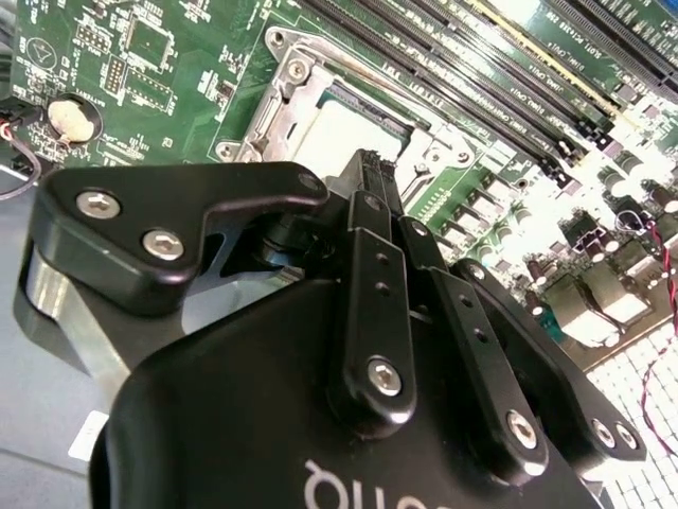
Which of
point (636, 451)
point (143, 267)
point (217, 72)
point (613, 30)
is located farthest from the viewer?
point (217, 72)

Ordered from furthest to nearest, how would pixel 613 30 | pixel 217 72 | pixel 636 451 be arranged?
pixel 217 72 > pixel 613 30 > pixel 636 451

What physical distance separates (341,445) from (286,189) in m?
0.067

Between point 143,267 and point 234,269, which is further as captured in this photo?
point 234,269

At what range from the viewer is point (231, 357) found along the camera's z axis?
67 millimetres

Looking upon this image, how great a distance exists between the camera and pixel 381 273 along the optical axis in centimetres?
9.4

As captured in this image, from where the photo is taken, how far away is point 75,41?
0.573 feet

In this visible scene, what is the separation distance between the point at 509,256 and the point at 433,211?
0.050m

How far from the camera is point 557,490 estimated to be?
0.074 meters

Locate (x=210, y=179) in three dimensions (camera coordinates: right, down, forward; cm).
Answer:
(-2.9, -1.7, 9.7)

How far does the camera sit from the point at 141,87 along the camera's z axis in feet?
0.603

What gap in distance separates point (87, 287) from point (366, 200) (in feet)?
0.256

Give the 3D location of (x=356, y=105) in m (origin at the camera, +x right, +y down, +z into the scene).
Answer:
(0.008, -0.063, 0.179)

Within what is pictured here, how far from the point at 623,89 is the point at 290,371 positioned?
0.591 feet

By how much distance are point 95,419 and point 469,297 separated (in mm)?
140

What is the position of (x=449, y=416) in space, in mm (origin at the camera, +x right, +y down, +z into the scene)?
(21, 30, 78)

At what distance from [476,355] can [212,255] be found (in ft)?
0.207

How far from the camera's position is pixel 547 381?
0.102 metres

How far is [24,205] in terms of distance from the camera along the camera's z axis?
198 mm

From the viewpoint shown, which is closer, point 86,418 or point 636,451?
point 636,451

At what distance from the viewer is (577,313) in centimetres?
20.8

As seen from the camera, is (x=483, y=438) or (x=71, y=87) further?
(x=71, y=87)

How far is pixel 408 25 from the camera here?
0.524 ft
